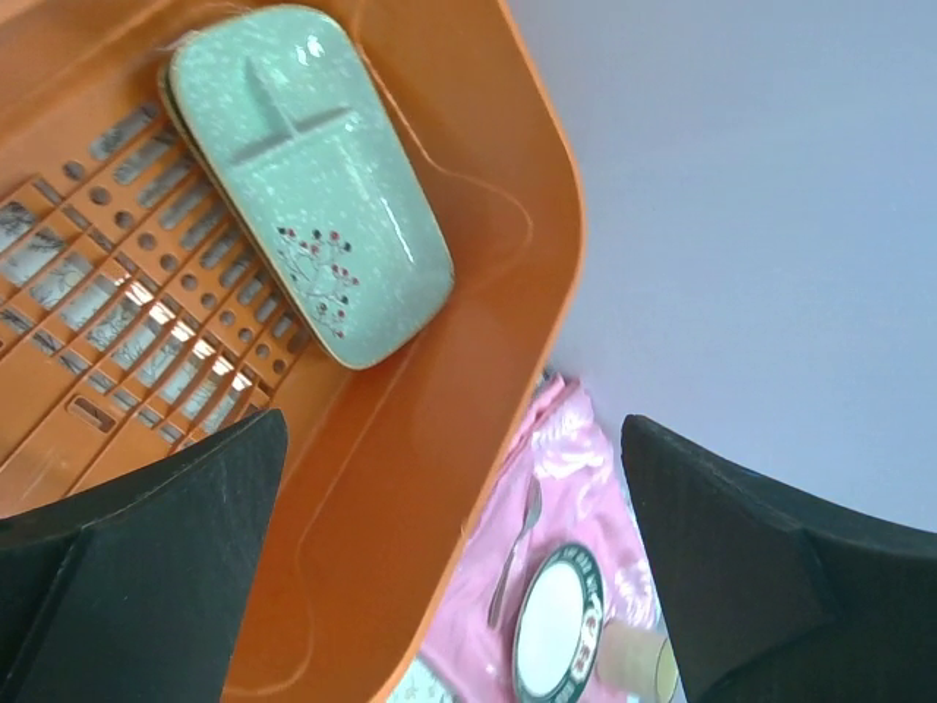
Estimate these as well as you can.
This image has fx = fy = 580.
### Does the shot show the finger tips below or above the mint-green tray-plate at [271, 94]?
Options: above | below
below

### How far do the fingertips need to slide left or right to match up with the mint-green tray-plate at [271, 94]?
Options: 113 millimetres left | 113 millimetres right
113 millimetres left

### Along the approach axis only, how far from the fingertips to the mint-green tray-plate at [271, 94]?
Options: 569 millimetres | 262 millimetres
262 millimetres

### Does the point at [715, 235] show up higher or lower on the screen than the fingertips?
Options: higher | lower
higher

